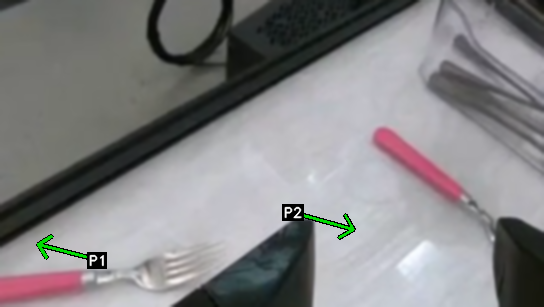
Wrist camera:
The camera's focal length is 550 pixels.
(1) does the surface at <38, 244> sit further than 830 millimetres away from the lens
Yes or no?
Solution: no
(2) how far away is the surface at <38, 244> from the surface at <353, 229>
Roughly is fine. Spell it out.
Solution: two hundred thirty-six millimetres
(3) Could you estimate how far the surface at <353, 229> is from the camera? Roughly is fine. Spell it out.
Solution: four hundred fifty-one millimetres
